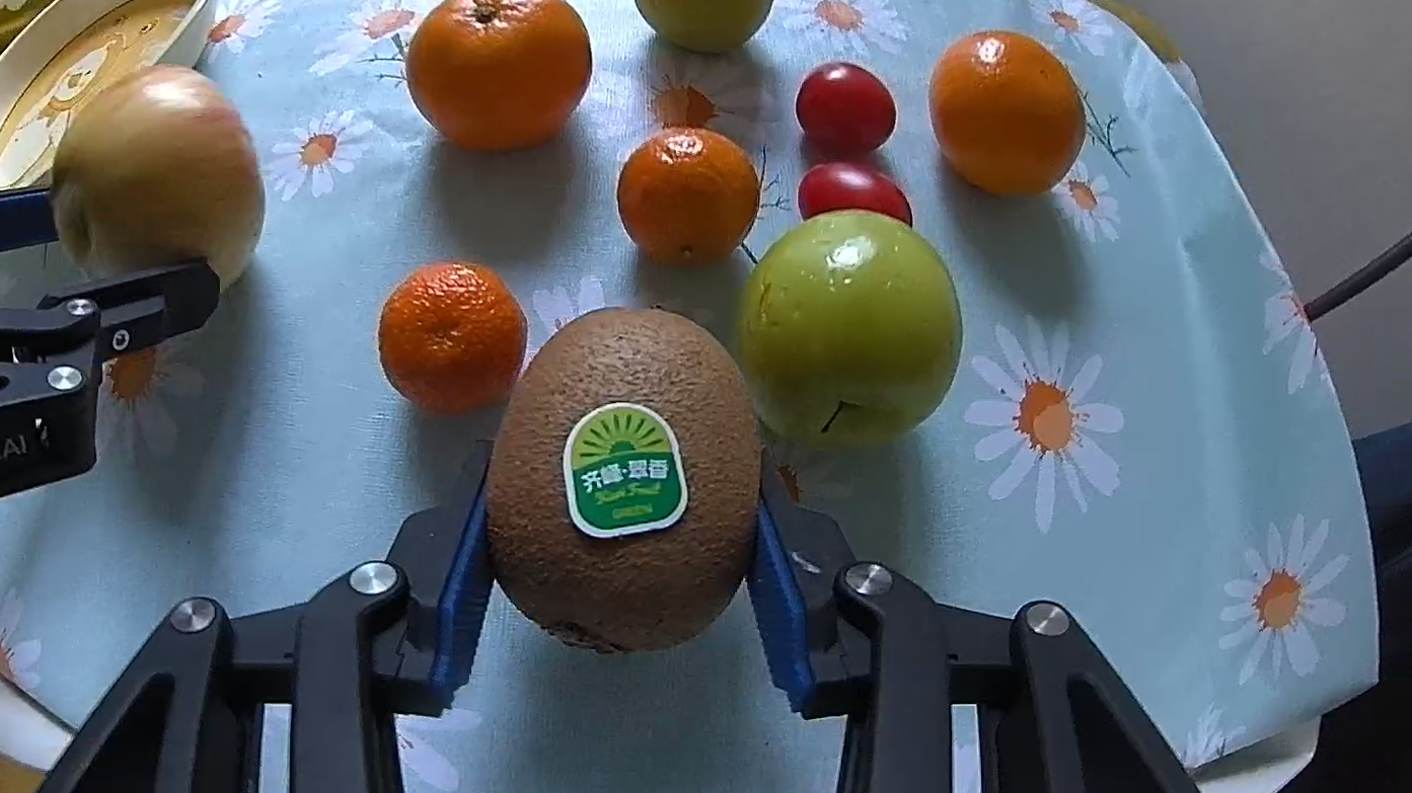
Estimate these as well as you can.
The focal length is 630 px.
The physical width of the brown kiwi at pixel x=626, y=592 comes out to 4 cm.
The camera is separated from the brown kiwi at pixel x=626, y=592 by 9 cm.
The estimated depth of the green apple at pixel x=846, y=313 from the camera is 12 cm.
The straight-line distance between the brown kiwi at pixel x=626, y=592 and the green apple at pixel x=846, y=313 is 7 cm.
